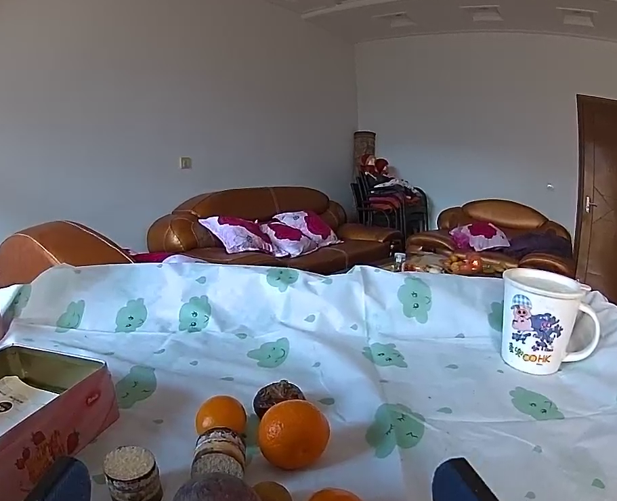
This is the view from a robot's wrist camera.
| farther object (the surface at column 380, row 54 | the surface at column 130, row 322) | surface at column 380, row 54 |
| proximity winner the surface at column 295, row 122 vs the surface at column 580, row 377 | surface at column 580, row 377 |
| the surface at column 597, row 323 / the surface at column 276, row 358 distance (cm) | 35.3 |
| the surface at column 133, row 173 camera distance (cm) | 274.1 |
